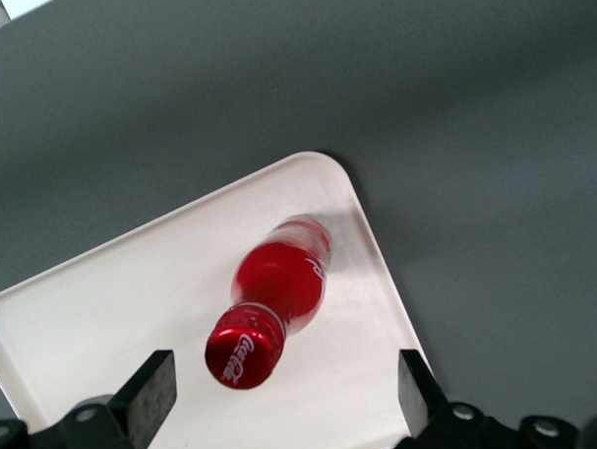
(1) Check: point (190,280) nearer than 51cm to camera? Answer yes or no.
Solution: yes
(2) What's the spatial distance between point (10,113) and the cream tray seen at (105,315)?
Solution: roughly 18.7cm
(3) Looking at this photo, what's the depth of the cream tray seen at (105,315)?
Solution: About 33.9cm.
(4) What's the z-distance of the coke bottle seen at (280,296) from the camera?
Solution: Its depth is about 17.8cm.
